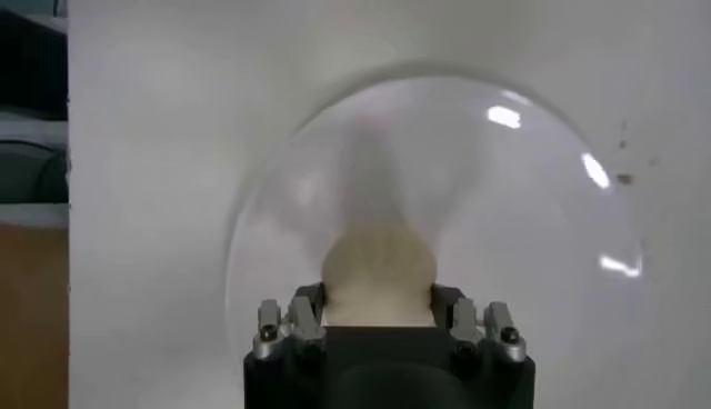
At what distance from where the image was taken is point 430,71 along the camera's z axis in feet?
0.947

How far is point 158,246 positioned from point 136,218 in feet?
0.084

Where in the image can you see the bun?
(379,276)

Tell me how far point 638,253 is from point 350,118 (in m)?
0.240

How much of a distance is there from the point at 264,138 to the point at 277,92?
0.036m

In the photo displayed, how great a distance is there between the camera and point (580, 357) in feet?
0.923

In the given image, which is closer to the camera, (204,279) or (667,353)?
(204,279)

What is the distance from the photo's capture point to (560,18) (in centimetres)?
30.1

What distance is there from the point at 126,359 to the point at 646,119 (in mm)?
449

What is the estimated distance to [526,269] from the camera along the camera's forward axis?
0.286 meters

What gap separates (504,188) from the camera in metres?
0.285

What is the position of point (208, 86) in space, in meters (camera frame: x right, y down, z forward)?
(-0.113, -0.091, 0.273)

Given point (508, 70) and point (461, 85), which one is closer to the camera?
point (461, 85)

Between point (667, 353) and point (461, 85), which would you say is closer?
point (461, 85)

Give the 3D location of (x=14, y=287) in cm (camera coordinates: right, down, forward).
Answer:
(-86.6, 19.7, 92.0)

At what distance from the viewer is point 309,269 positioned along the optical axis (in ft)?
0.879

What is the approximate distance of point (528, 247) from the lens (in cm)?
28.6

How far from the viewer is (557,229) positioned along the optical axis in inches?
11.24
